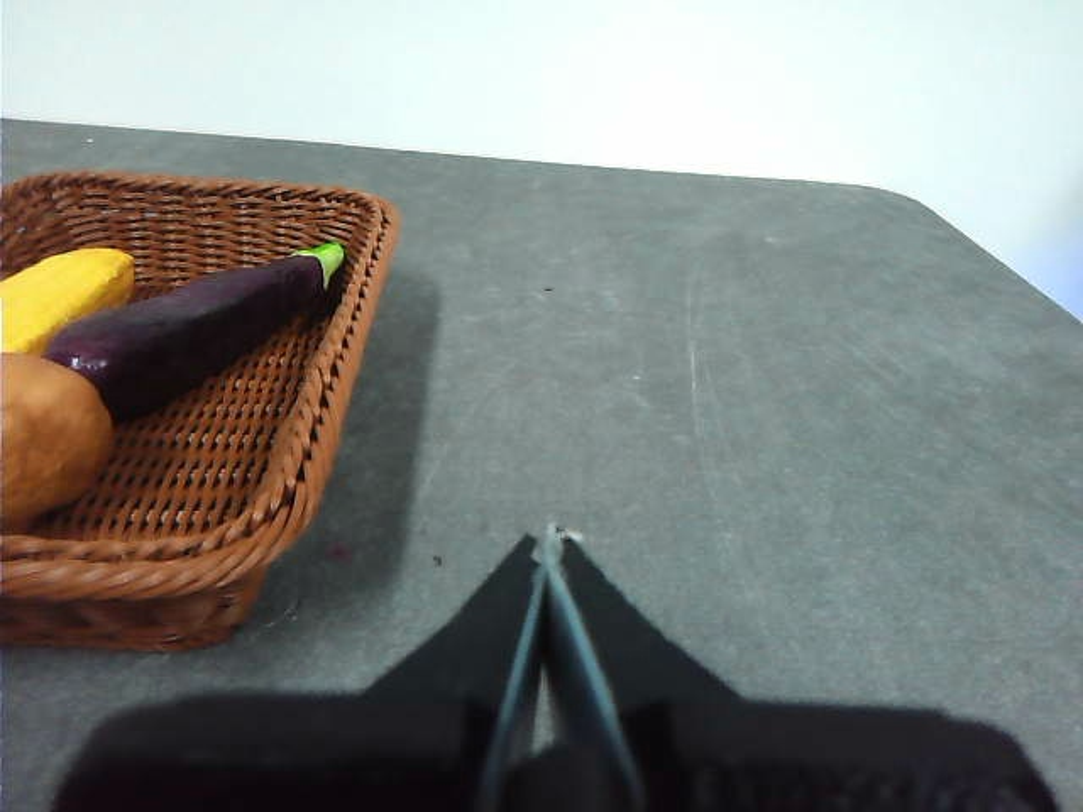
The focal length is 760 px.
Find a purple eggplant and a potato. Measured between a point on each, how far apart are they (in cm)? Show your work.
Purple eggplant: at (185, 330), depth ≈ 31.2 cm
Potato: at (48, 438), depth ≈ 23.5 cm
Gap across the image ≈ 4.1 cm
Depth gap = 31.2 − 23.5 = 7.7 cm
Total distance = √(gap across the image² + depth gap²) = √(4.1² + 7.7²) = 8.7 cm
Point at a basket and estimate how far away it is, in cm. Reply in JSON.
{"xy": [322, 391], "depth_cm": 27.3}
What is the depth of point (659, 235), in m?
0.588
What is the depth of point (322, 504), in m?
0.300
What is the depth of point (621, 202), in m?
0.647
